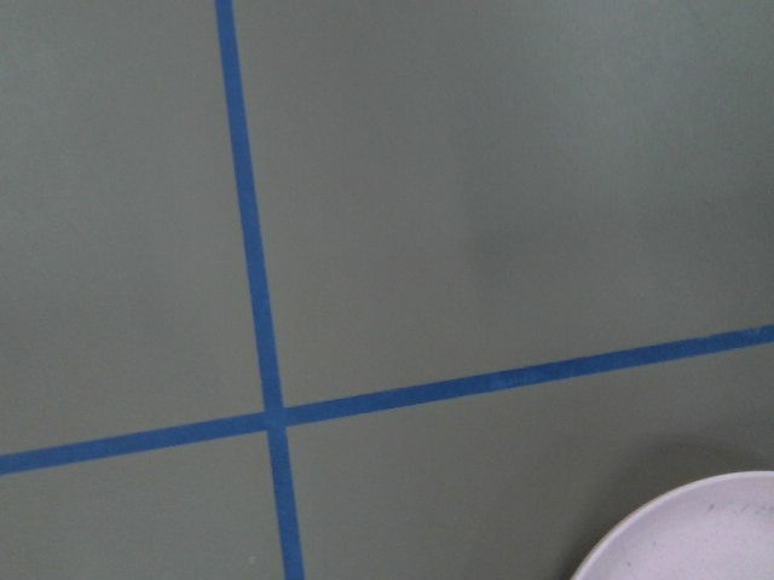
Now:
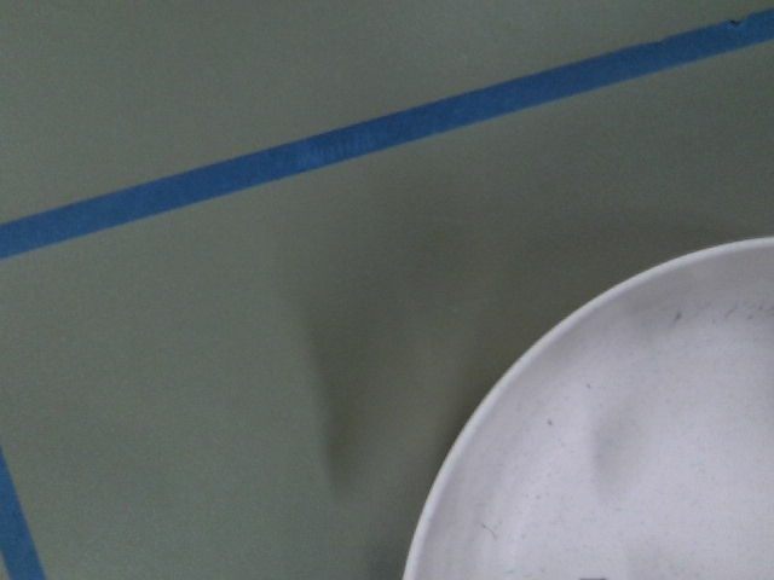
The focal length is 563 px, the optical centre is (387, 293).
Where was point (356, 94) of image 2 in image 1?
[528, 350]
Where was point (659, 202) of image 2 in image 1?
[704, 433]
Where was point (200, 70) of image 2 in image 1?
[442, 327]
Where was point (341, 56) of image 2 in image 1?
[521, 327]
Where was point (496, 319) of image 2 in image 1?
[599, 495]
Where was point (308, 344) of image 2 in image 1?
[485, 495]
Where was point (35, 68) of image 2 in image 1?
[352, 315]
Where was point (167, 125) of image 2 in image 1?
[420, 355]
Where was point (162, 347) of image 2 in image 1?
[400, 485]
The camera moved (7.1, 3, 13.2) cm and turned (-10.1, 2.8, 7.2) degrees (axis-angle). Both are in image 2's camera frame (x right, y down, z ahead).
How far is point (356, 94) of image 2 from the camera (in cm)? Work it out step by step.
In image 1: (528, 350)
Lens distortion: small
Corrected for the turn = (528, 350) rotated by (10.1, -2.8, -7.2) degrees = (499, 234)
Parallax in x = 499 - 356 = 143 px
Pixels from centre = 499 - 387 = 112 px
Depth = (focal length * move right - pixels from centre * move ahead) / parallax = (563 * 7.1 - 112 * 13.2) / 143 = (3997.3 - 1478.4) / 143 = 2518.9 / 143 = 17.6 cm
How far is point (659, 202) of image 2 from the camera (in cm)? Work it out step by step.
In image 1: (704, 433)
Lens distortion: small
Corrected for the turn = (704, 433) rotated by (10.1, -2.8, -7.2) degrees = (671, 292)
Parallax in y = 292 - 202 = 90 px
Pixels from centre = 292 - 293 = -1 px
Depth = (focal length * move down - pixels from centre * move ahead) / parallax = (563 * 3 - (-1) * 13.2) / 90 = (1689 - (-13.2)) / 90 = 1702.2 / 90 = 18.9 cm
